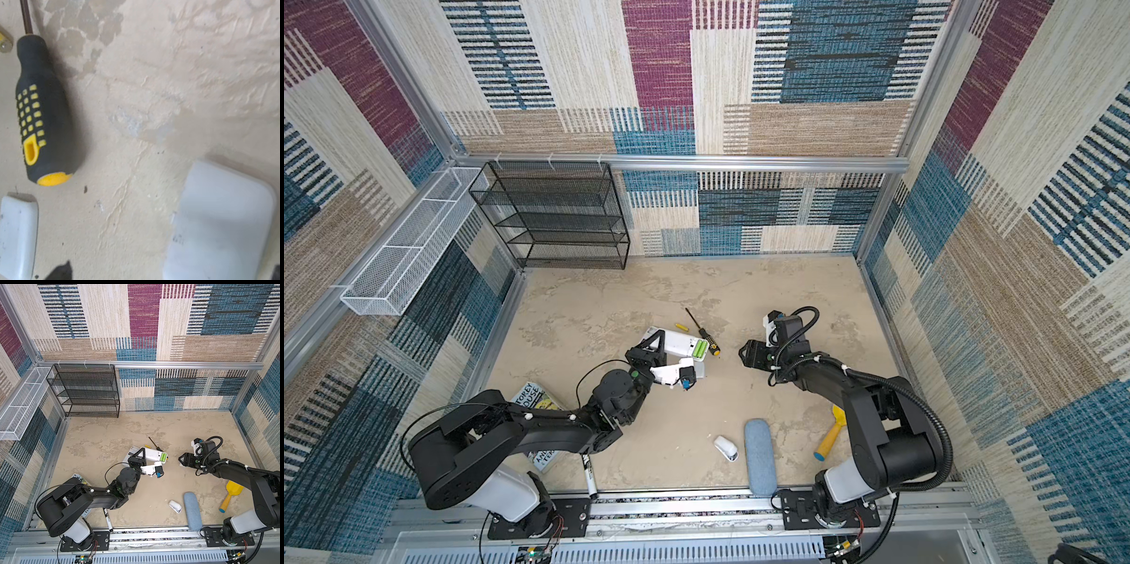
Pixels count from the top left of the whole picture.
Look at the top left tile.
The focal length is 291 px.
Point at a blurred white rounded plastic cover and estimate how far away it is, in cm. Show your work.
Pixel: (220, 241)
Edges: (173, 224), (263, 254)
Span in the image = √((263 − 173)² + (254 − 224)²) = 95 px
Real span ≈ 3.9 cm
Depth = focal length × real span ÷ span in the image = 291 × 3.9 ÷ 95 = 11.9 cm
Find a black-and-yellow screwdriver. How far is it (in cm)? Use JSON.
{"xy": [44, 107], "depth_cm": 16.4}
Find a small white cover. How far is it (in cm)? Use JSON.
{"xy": [17, 239], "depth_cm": 18.8}
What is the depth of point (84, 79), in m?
0.182
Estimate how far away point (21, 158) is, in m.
0.205
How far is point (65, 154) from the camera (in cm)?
15.9
